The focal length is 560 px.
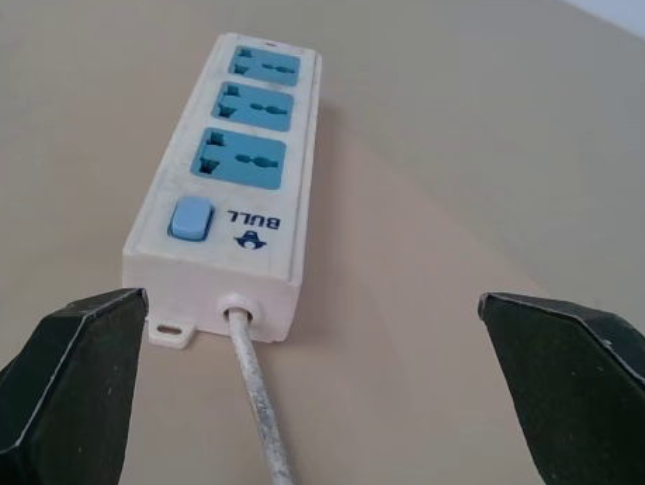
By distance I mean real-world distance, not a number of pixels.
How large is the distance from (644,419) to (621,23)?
1.828 ft

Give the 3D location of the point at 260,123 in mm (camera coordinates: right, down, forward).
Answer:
(-27, -52, 240)

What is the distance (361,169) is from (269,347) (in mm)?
130

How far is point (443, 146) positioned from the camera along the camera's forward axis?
332 mm

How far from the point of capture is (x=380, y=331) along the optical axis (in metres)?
0.215

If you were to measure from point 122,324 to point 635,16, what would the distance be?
56.7 cm

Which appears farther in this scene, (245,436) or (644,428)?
(245,436)

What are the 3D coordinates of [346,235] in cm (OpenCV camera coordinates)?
(1.0, -0.3, 25.3)

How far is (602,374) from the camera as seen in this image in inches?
2.87

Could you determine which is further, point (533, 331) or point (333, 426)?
point (333, 426)

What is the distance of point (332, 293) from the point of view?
0.224 meters

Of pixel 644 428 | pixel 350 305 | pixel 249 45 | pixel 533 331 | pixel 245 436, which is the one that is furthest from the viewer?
pixel 249 45

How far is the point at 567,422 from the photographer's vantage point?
8.0cm

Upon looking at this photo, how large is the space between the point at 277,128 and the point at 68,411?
190mm

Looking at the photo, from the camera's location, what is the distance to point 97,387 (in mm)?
74

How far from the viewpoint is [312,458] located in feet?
0.555

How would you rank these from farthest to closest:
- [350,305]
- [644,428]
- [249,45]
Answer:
[249,45], [350,305], [644,428]

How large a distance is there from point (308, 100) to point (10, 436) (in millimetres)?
226

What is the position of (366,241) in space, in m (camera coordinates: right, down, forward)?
(0.019, -0.001, 0.252)

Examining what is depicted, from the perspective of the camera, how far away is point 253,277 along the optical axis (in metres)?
0.177

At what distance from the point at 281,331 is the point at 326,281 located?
4.1 cm

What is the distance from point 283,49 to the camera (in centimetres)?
29.2

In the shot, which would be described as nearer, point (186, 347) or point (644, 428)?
point (644, 428)
